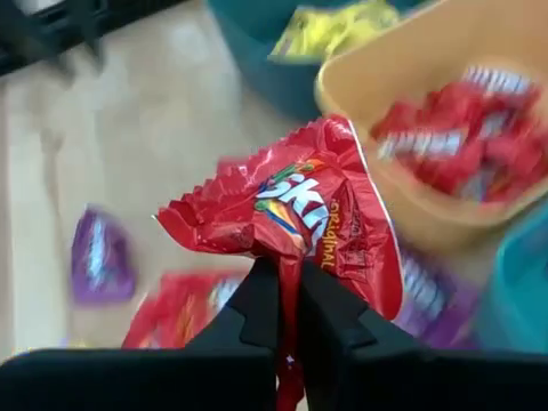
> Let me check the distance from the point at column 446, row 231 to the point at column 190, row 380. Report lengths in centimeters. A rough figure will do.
21 centimeters.
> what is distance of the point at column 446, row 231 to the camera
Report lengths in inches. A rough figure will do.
8 inches.
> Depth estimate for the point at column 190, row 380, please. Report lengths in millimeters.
35 millimeters.
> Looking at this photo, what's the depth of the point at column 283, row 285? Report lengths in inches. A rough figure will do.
4 inches.
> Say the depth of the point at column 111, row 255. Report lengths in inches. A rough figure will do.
10 inches.
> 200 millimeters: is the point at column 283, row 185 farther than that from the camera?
No.
